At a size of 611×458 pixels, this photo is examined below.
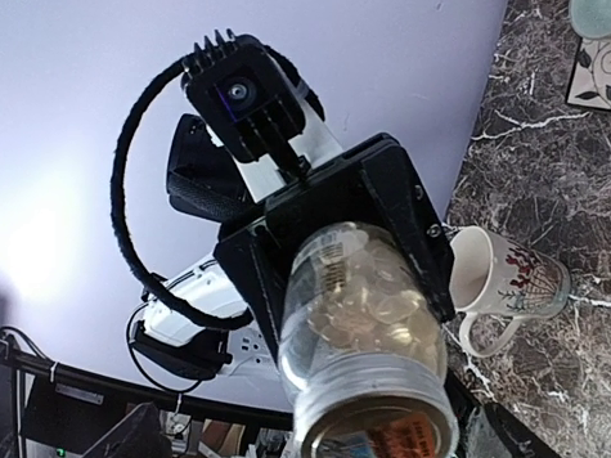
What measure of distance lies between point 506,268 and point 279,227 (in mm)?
301

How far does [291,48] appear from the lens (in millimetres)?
686

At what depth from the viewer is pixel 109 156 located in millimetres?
674

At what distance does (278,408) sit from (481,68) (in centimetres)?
78.2

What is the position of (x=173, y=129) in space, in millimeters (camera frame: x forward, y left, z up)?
(684, 217, 161)

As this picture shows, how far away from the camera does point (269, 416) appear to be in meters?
0.847

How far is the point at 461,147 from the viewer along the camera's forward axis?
778 mm

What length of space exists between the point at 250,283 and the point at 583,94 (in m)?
0.507

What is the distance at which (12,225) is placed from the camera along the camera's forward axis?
0.666m

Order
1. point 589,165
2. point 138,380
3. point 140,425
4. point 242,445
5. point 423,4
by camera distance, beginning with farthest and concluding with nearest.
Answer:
1. point 242,445
2. point 138,380
3. point 423,4
4. point 589,165
5. point 140,425

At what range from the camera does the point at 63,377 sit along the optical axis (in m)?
0.738

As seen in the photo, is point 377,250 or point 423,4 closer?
point 377,250

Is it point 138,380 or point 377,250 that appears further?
point 138,380

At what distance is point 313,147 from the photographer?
8.27 inches

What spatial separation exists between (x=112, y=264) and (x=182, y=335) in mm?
327

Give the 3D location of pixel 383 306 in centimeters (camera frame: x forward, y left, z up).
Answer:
(11.9, -2.1, -2.1)

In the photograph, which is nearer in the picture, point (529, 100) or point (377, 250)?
point (377, 250)

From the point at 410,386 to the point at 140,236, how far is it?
0.698m

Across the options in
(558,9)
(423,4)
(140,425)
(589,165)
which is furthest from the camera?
(423,4)

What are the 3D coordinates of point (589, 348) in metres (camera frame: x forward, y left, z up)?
(0.397, -0.305, -0.133)

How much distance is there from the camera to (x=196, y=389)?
0.813 meters

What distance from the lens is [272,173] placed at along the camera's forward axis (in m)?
0.213

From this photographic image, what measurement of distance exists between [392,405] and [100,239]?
719 mm
